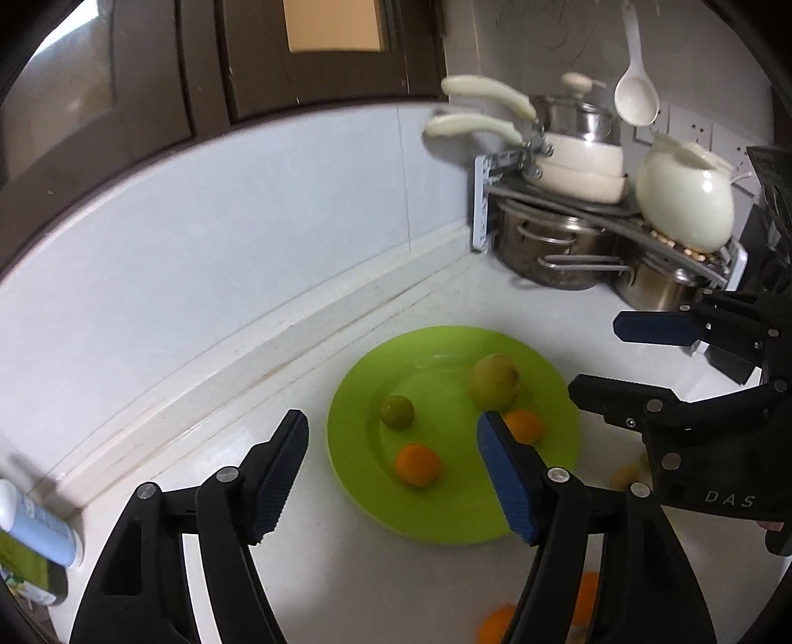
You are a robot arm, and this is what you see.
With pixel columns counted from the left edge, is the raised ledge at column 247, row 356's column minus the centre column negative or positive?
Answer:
negative
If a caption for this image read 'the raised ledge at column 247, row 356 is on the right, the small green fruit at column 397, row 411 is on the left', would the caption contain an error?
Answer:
yes
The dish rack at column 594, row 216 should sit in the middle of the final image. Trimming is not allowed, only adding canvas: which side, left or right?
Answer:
right
